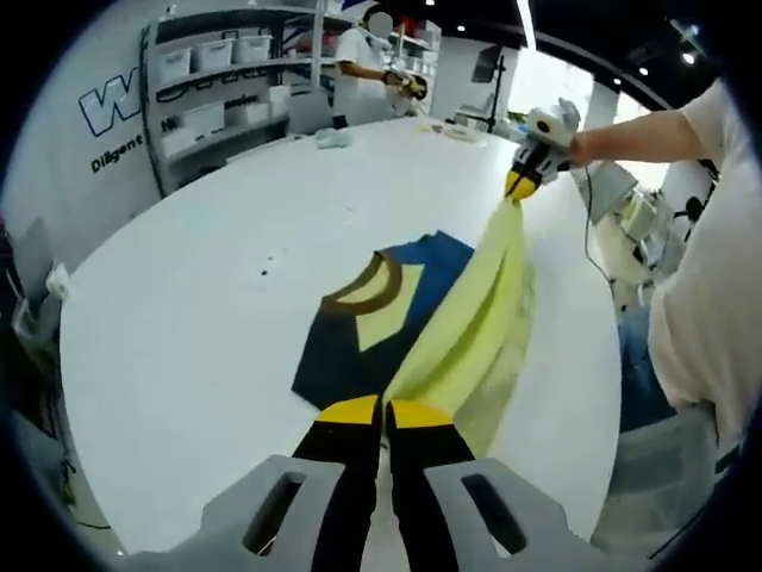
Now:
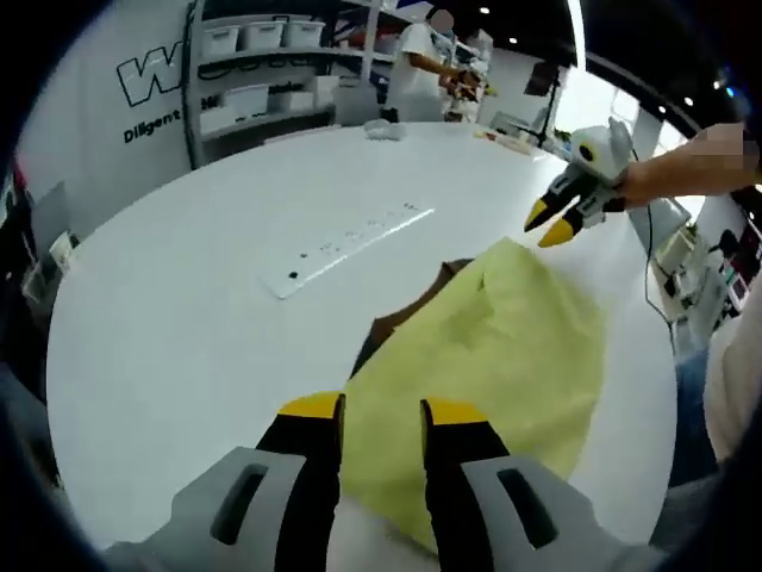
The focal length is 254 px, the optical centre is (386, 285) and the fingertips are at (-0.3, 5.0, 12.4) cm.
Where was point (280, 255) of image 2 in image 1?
[254, 260]
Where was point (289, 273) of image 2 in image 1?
[263, 271]
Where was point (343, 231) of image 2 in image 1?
[306, 234]
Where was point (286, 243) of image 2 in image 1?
[256, 249]
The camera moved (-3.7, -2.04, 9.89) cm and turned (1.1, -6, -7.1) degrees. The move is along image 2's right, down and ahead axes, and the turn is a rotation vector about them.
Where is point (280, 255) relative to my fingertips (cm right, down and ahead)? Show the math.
In image 1: (254, 260)
Lens distortion: too large to triangulate
Estimated depth ≈ 28.9 cm
Right of the camera ≈ -12.9 cm
Down from the camera ≈ -3.6 cm
Offset = (right, down, depth) - fingertips = (-12.9, -3.6, 28.9) - (-0.3, 5.0, 12.4) = (-12.6, -8.6, 16.5) cm
Would closing now pinch that exact spot? no
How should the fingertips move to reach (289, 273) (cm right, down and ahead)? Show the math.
In image 1: (263, 271)
Lens distortion: too large to triangulate
Estimated depth ≈ 27.0 cm
Right of the camera ≈ -10.8 cm
Down from the camera ≈ -1.3 cm
Offset = (right, down, depth) - fingertips = (-10.8, -1.3, 27.0) - (-0.3, 5.0, 12.4) = (-10.5, -6.3, 14.6) cm
Would closing now pinch that exact spot? no
